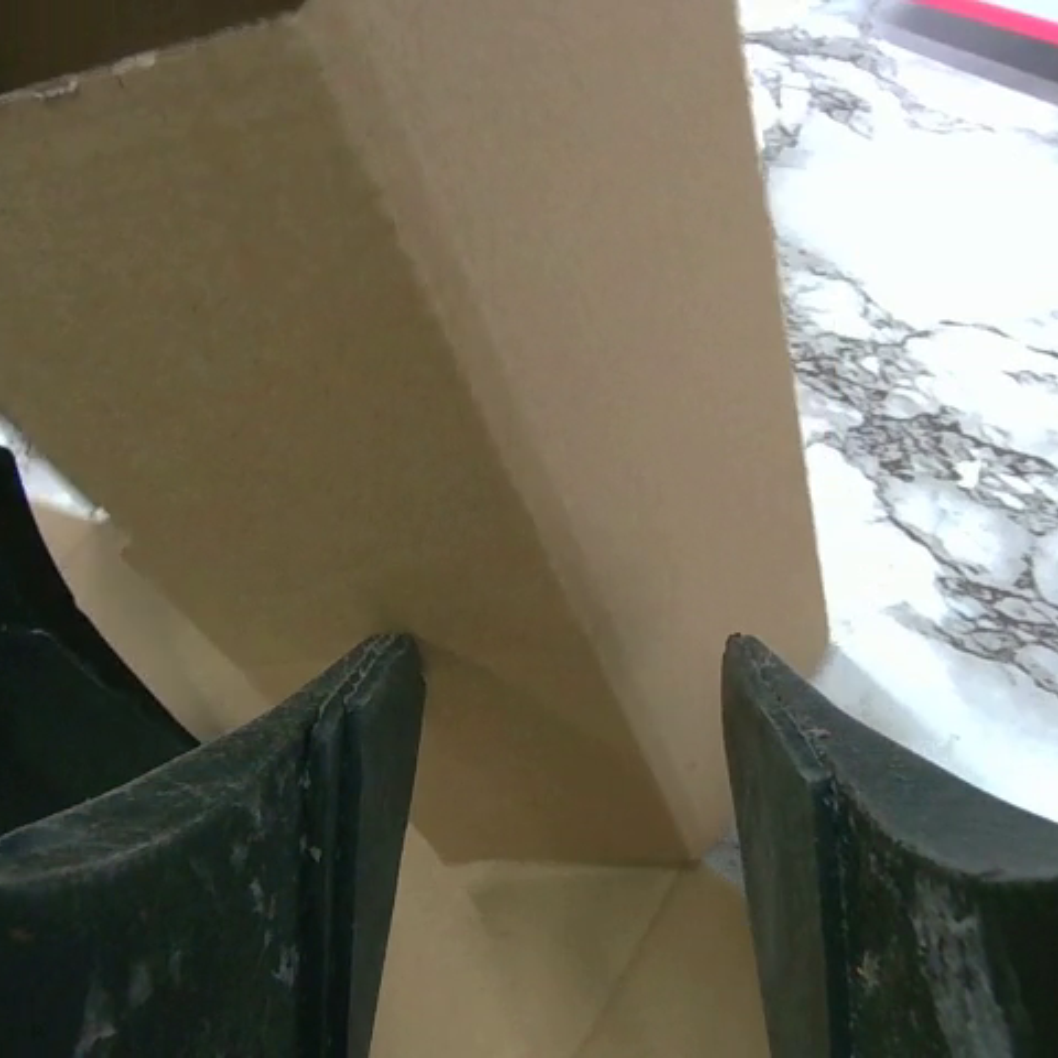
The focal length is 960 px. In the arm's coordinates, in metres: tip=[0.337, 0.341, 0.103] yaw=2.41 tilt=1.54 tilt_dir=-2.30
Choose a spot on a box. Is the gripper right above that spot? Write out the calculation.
Box: pixel (325, 252)
Spot straight below the gripper: (567, 656)
Gap right in the image ≈ 0.001 m
Gap up in the image ≈ -0.001 m
Image right, in the arm's axes = (cos(yaw), sin(yaw)) = (cos(2.41), sin(2.41)) = (-0.744, 0.668)
Image up, in the arm's axes = (-sin(yaw), cos(yaw)) = (-0.668, -0.744)
Move = gap right × image right + gap up × image up = 0.001 × (-0.744, 0.668) + (-0.001) × (-0.668, -0.744) = (0.000, 0.001) m
New position = tip + move = (0.337, 0.341) + (0.000, 0.001) = (0.337, 0.342) m
Distance to move = √(0.000² + 0.001²) = 0.001 m
Lined up (within 0.02 m)? 0.001 < 0.02, so yes
